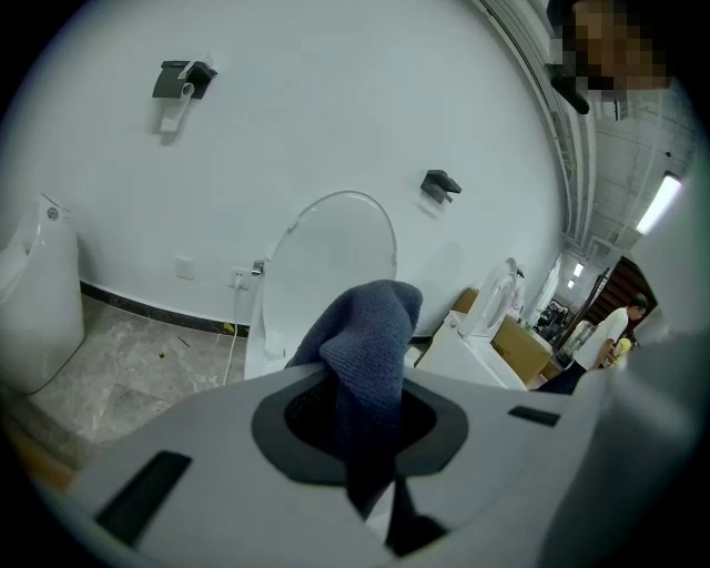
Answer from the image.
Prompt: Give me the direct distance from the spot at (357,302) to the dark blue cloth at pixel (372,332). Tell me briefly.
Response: It's about 2.4 cm.

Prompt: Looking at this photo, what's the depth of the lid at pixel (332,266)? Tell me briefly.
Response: About 40.9 cm from the camera.

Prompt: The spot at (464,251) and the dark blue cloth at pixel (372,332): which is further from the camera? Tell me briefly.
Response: The spot at (464,251) is the more distant one.

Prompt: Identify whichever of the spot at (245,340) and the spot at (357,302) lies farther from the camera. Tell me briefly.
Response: The spot at (245,340), it's more distant.

